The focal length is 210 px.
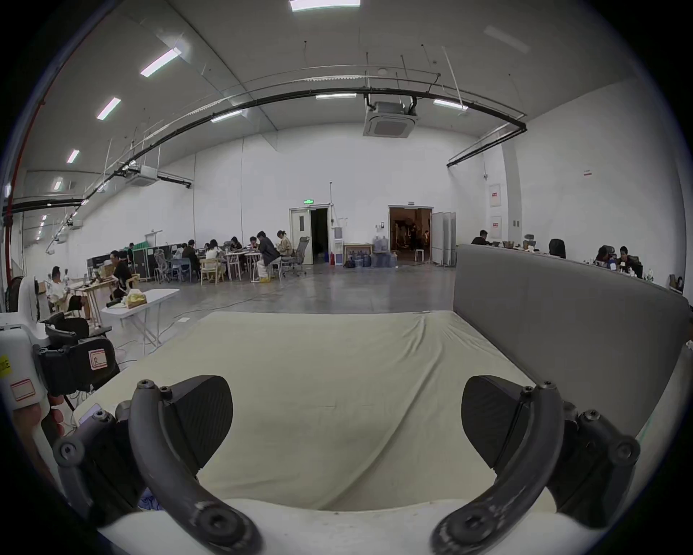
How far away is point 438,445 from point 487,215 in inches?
348.97

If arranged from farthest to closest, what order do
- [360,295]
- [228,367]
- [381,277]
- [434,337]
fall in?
[381,277] > [360,295] > [434,337] > [228,367]

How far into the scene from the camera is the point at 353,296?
12.260ft

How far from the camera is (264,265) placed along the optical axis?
4800 millimetres

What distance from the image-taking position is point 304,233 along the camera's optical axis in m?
7.264

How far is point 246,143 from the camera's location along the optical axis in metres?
6.451

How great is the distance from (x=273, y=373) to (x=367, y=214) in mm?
6851

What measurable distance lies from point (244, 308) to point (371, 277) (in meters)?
3.230

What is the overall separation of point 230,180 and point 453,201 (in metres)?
8.796

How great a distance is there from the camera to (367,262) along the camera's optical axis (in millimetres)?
6686

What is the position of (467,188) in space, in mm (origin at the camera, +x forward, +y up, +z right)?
(6702, 3499, 4756)

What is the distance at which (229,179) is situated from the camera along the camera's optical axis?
22.157ft

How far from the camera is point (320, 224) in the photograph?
7.365 metres

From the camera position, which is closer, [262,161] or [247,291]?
[247,291]

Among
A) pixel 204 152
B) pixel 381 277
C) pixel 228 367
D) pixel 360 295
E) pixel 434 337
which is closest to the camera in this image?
pixel 228 367

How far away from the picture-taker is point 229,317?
144.5 cm

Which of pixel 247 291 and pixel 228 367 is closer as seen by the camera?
pixel 228 367

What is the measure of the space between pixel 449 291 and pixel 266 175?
23.569 ft

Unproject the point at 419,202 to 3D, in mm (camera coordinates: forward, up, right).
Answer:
(6902, 2766, 2666)

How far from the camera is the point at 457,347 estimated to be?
3.089 feet

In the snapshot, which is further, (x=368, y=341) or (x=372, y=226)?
(x=372, y=226)

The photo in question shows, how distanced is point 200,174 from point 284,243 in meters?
5.748

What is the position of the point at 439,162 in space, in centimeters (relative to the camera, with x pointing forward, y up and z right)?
(656.1, 439.7, 354.7)
